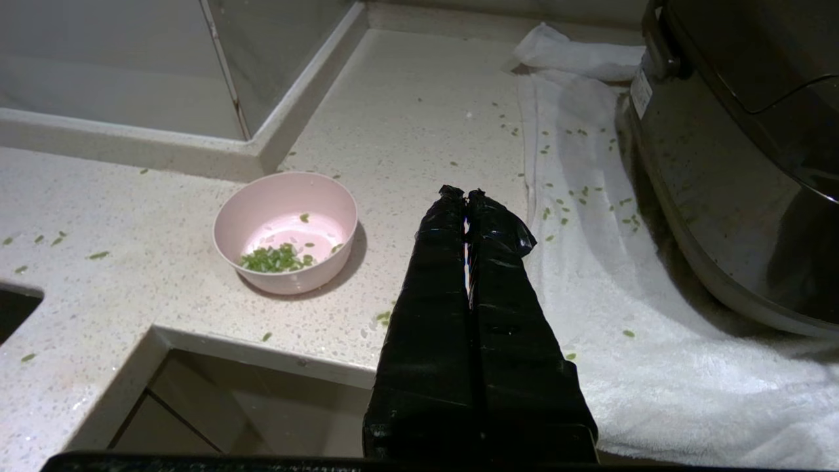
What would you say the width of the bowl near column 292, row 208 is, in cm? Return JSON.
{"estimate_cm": 11.8}
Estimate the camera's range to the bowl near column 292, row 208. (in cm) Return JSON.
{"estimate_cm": 41.3}
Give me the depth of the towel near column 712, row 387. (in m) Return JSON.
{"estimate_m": 0.312}
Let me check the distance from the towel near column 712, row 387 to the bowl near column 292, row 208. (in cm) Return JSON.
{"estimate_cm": 37.9}
